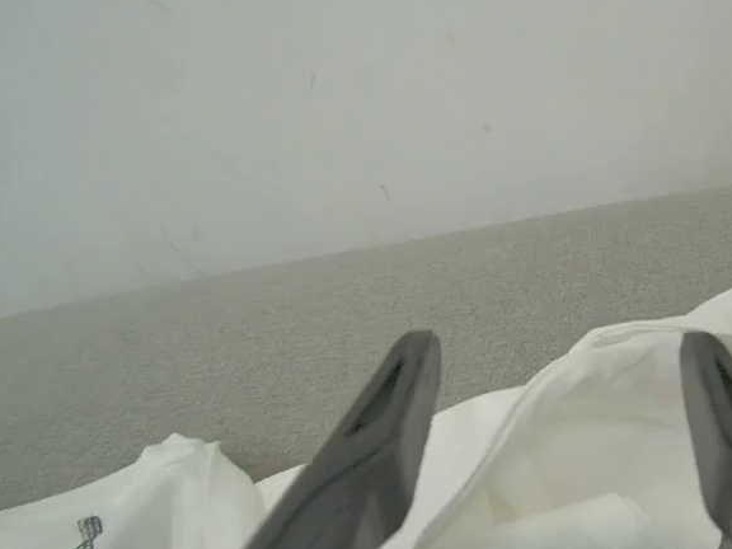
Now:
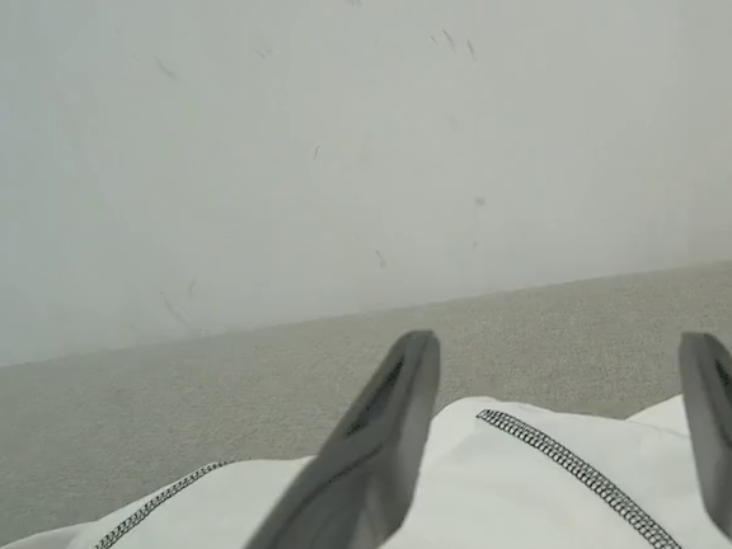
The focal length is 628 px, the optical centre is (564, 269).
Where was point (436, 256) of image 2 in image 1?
[443, 187]
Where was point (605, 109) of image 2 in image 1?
[615, 23]
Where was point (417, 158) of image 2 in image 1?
[418, 83]
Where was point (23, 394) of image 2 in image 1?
[31, 338]
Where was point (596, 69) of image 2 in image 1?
out of view
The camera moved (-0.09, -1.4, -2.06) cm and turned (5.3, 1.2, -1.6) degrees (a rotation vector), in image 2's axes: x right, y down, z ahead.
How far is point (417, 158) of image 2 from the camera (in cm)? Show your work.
In image 1: (418, 83)
Lens distortion: small
Corrected for the turn = (418, 83) rotated by (-5.3, -1.2, 1.6) degrees = (412, 140)
Disparity in y = 140 - 158 = -18 px
Pixels from centre = 140 - 269 = -129 px
Depth = (focal length × move down - pixels from centre × move ahead) / disparity = (628 × (-1.4) - (-129) × (-2.06)) / (-18) = (-879.2 - 265.74) / (-18) = -1144.94 / (-18) = 63.6 cm
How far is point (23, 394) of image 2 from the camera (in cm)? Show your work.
In image 1: (31, 338)
Lens distortion: too large to triangulate
Depth ≈ 50.5 cm
